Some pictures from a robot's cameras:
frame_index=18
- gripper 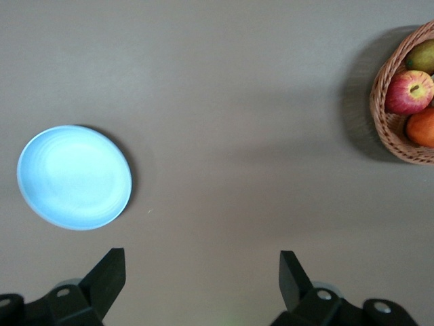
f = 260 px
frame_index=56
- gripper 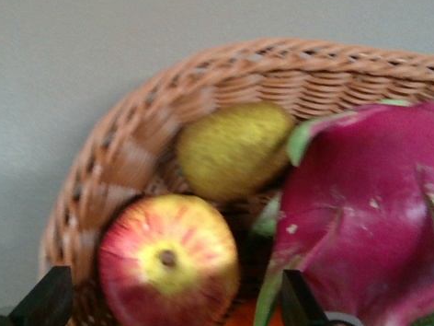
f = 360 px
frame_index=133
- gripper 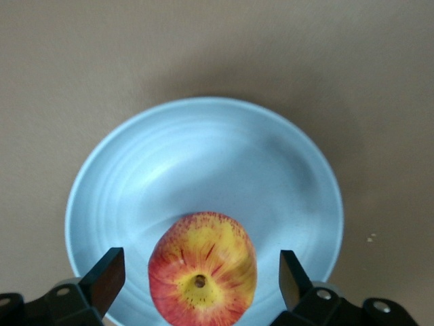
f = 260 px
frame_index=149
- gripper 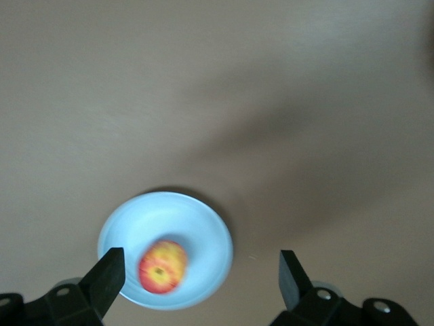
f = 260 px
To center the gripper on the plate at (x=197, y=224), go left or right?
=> Left.
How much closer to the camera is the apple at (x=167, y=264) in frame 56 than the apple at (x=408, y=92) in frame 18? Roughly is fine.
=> 256 millimetres.
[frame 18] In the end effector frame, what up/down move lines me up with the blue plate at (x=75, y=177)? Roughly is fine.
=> Up 12 millimetres.
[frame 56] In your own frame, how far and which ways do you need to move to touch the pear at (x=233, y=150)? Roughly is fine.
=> Right 27 millimetres / up 63 millimetres / forward 19 millimetres.
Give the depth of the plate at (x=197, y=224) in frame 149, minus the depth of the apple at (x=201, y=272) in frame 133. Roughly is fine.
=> 262 millimetres.
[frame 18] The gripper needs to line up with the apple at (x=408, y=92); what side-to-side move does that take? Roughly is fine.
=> Right 317 millimetres.
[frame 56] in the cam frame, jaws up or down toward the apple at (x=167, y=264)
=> Up.
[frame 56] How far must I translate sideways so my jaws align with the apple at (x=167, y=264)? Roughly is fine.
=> Left 5 millimetres.
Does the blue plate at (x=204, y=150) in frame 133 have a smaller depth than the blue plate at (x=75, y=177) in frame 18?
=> Yes.
